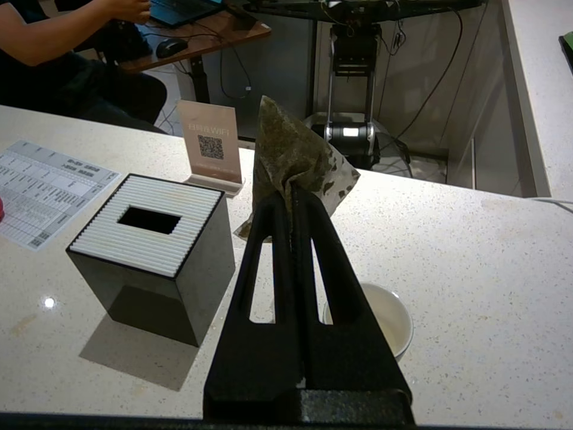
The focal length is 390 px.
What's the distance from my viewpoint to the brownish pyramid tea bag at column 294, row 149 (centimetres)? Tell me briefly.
The brownish pyramid tea bag at column 294, row 149 sits about 12.3 centimetres away.
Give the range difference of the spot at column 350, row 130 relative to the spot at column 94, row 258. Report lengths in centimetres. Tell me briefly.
Looks like 93.8 centimetres.
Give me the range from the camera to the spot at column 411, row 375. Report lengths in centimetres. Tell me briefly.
About 45.9 centimetres from the camera.
